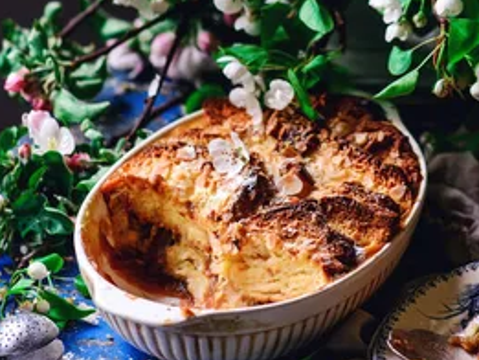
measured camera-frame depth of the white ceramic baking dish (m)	1.49
